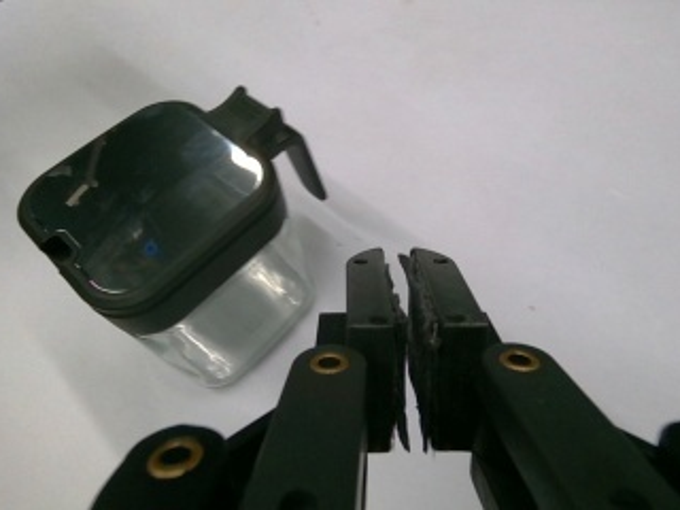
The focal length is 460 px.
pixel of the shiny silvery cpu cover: Can't see any shiny silvery cpu cover
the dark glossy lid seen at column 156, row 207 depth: 5.9 inches
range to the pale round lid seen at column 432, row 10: No pale round lid in view
